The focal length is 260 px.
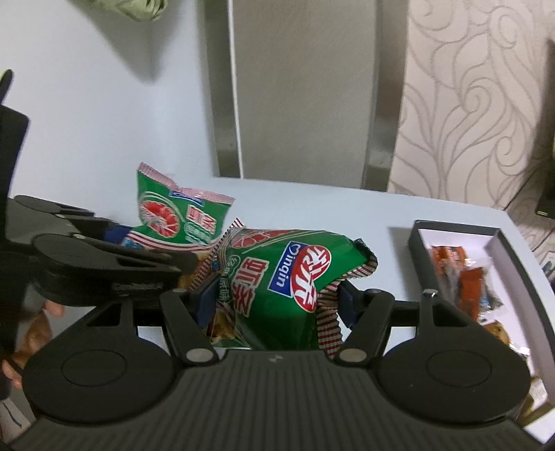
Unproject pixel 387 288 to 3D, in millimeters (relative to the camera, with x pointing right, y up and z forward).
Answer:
(135, -84, 282)

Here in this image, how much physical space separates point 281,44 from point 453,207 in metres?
0.446

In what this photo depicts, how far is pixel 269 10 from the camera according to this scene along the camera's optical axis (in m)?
0.368

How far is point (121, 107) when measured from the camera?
0.450 meters

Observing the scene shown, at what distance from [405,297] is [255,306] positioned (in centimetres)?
23.8

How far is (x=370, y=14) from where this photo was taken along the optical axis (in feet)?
1.078

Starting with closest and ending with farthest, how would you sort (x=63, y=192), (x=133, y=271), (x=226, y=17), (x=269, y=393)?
(x=269, y=393) < (x=133, y=271) < (x=63, y=192) < (x=226, y=17)

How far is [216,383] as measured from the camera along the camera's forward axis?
0.046 metres

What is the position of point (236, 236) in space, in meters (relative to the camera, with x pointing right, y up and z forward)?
(-0.022, -0.010, 0.146)

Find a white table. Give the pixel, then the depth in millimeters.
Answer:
(347, 215), 401 millimeters

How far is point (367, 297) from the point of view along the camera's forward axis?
9.5cm

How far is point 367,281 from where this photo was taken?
294mm

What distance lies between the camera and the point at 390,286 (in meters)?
0.284

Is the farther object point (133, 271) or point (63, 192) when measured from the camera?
point (63, 192)

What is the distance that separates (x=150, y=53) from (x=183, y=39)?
0.308ft

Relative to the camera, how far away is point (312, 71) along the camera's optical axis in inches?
16.77

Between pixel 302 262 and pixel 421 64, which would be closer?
pixel 302 262

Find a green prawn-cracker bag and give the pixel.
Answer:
(278, 278)

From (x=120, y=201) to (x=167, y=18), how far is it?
432 mm
